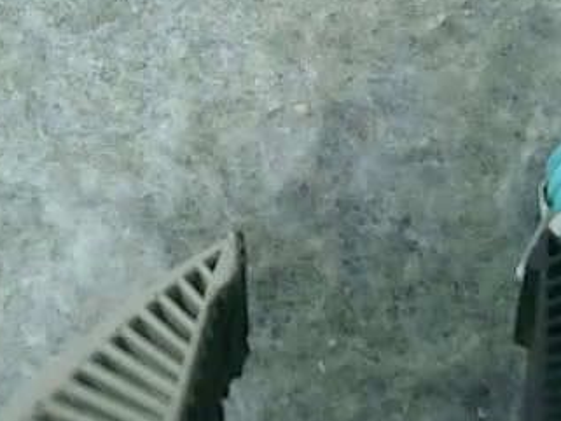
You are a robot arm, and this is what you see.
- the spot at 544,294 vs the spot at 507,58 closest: The spot at 544,294
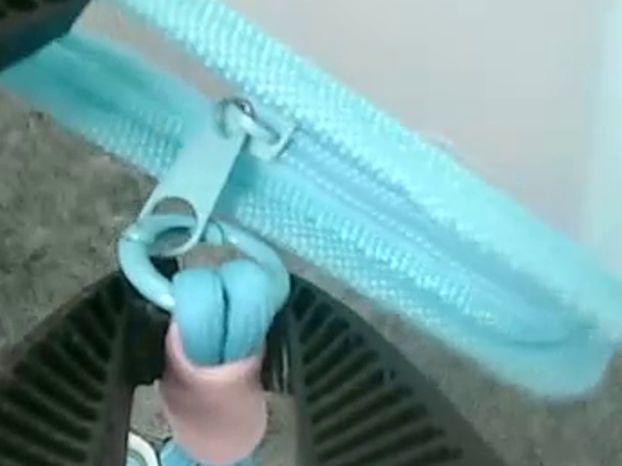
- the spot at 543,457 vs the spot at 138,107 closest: The spot at 138,107
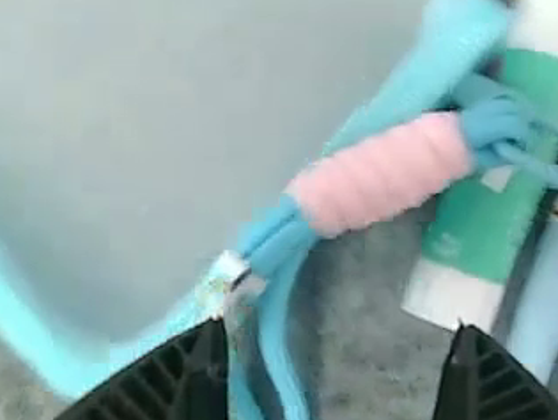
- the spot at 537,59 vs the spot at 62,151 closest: The spot at 537,59
